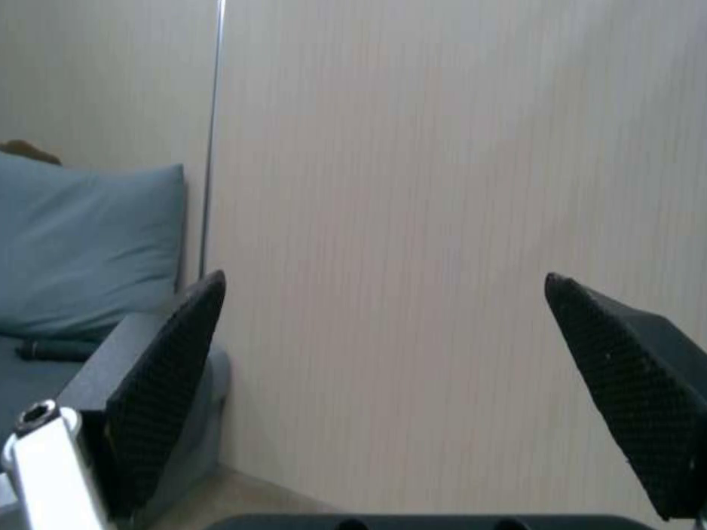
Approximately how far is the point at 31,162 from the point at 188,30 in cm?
52.9

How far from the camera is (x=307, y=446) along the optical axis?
1.004 meters

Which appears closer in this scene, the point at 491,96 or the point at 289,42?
the point at 491,96

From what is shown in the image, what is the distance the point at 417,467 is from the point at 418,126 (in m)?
0.630

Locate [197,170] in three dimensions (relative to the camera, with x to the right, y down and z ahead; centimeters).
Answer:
(-47.0, -21.2, 109.3)

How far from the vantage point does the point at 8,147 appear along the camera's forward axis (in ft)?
3.804

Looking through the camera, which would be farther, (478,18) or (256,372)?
(256,372)

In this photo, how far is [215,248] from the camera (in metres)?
1.080

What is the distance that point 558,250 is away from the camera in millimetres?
801

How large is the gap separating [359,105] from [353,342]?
45.9 cm

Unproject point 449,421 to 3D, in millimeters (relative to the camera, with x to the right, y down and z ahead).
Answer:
(230, 283, 884)

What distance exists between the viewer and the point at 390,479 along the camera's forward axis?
93.3cm

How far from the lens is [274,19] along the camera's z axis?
100.2 centimetres

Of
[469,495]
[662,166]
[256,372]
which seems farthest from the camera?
[256,372]

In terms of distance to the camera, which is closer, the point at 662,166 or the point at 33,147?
the point at 662,166

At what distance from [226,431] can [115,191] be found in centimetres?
61.4

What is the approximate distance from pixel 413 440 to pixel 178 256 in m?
0.781

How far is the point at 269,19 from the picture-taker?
100.7cm

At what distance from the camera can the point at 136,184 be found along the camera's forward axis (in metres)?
1.061

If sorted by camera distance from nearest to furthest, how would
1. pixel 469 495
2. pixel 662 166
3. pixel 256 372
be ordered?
pixel 662 166 → pixel 469 495 → pixel 256 372

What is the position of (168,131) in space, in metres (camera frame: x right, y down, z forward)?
(-0.569, -0.308, 1.119)

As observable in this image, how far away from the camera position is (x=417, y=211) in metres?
0.896

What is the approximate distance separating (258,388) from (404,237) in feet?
1.727
